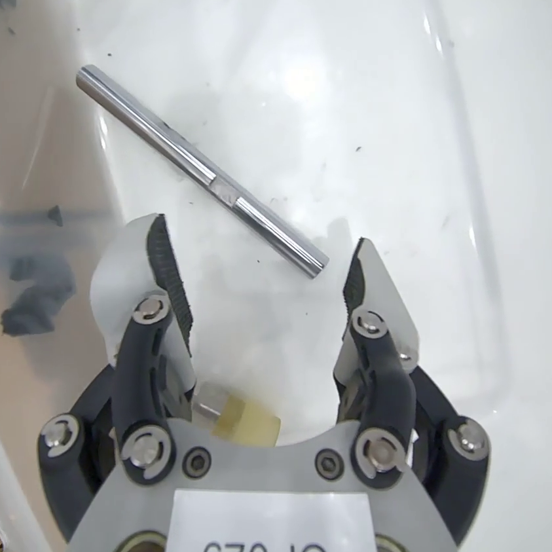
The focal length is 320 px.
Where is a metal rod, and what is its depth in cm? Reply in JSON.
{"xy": [202, 173], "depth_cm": 15.8}
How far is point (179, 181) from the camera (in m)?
0.160
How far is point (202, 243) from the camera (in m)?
0.163
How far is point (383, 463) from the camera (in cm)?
5.8
